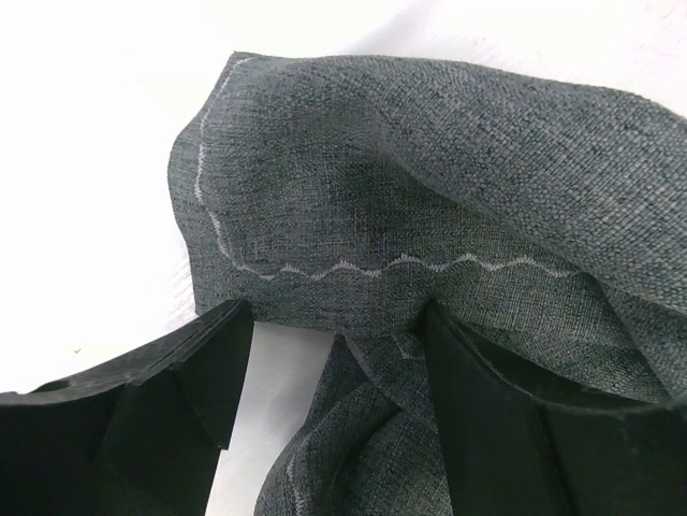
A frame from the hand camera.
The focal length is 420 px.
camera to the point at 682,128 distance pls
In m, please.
about 0.085 metres
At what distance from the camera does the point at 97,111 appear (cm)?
about 14.1 centimetres
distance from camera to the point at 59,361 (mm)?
about 155 millimetres
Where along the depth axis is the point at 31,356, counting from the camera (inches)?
about 6.1 inches
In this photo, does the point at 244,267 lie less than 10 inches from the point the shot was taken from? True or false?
true
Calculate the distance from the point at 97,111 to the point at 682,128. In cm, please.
about 16.7 centimetres
